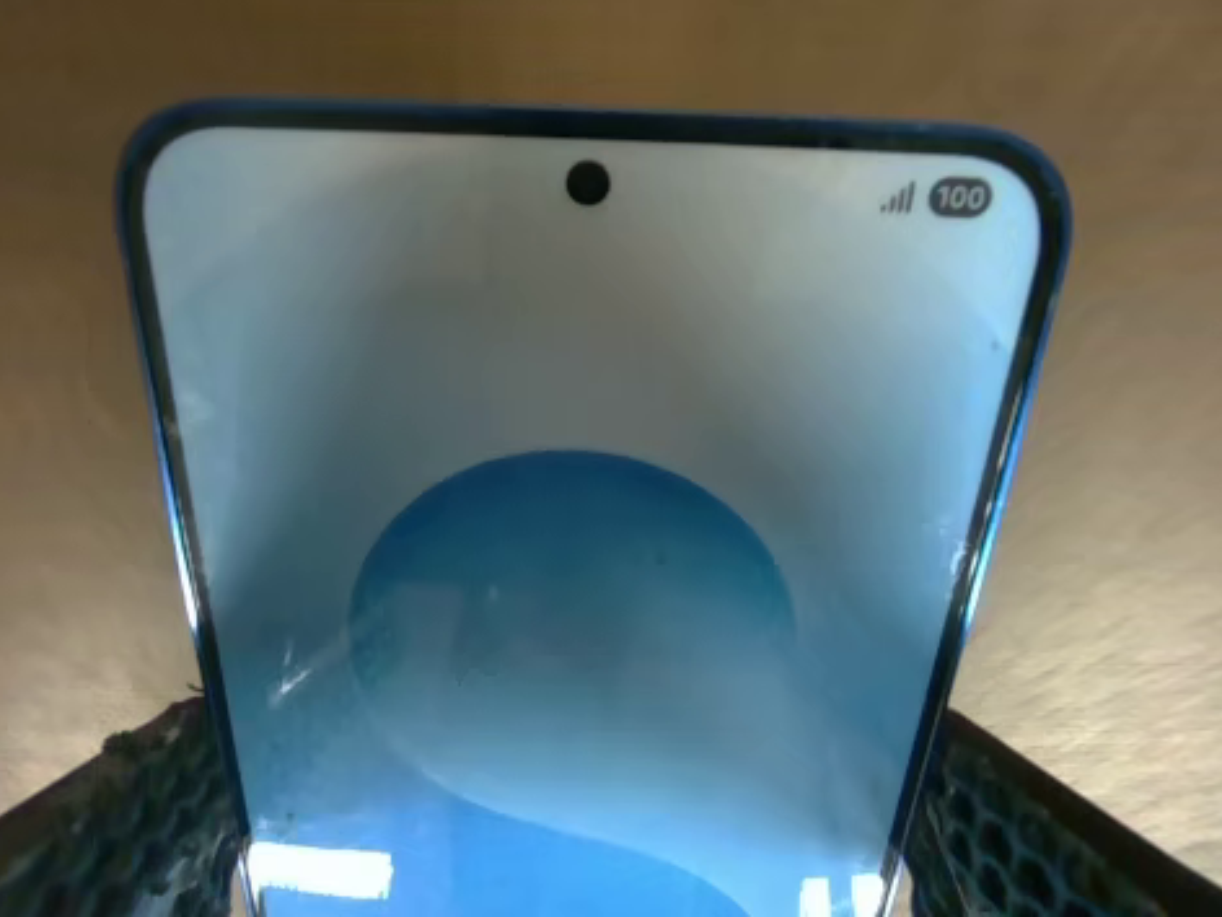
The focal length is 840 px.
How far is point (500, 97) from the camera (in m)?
0.133
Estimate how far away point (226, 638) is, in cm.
8.2
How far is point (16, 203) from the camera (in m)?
0.139
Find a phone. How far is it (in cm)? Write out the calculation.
Position in the image: (591, 363)
Endpoints: (170, 505), (995, 525)
Span in pixels = √((995 - 170)² + (525 - 505)²) = 825 px
Physical span ≈ 7.5 cm
Distance = focal length · physical span / span in pixels = 840 · 7.5 / 825 = 7.6 cm
